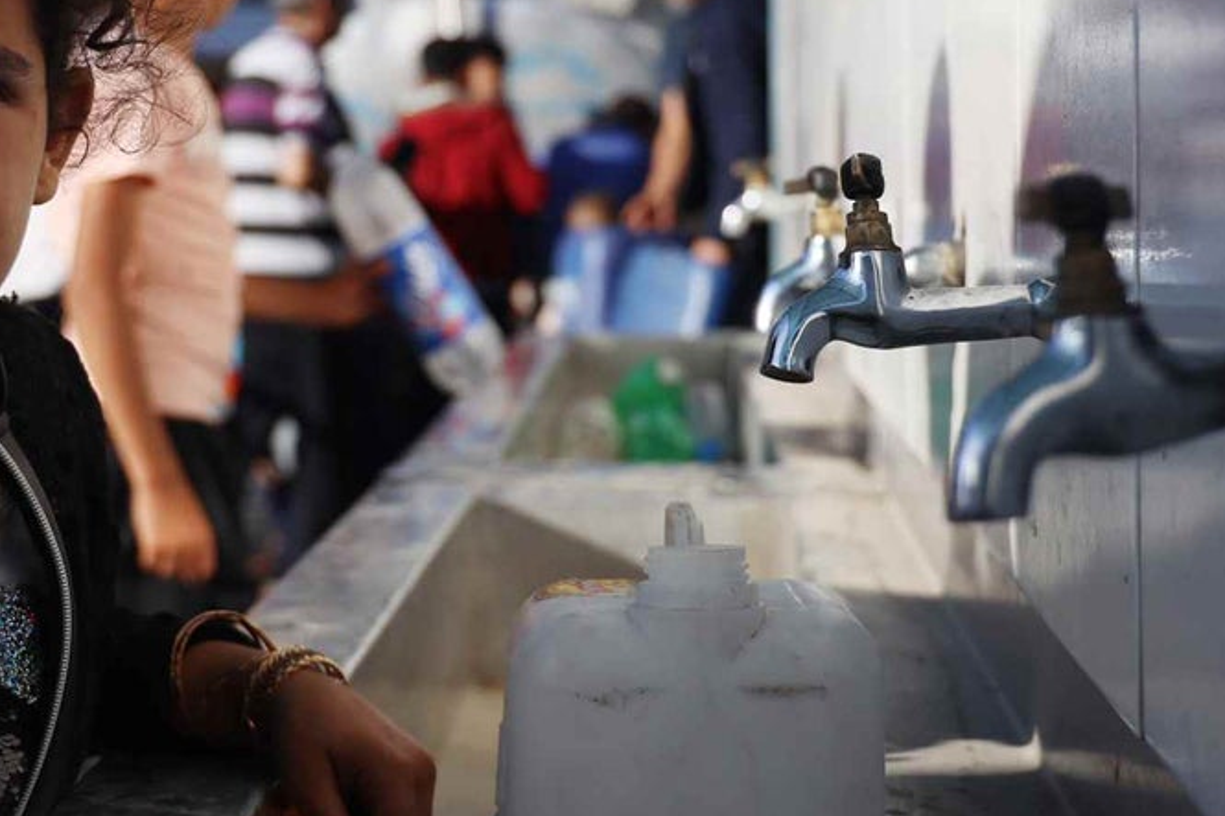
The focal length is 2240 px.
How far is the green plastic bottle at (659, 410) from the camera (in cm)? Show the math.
Endpoints: (655, 358), (655, 462)
Physical span ≈ 17.0 cm
Span in the image = 462 − 358 = 104 px
Distance from the camera = focal length × physical span ÷ span in the image = 2240 × 17.0 ÷ 104 = 366.2 cm
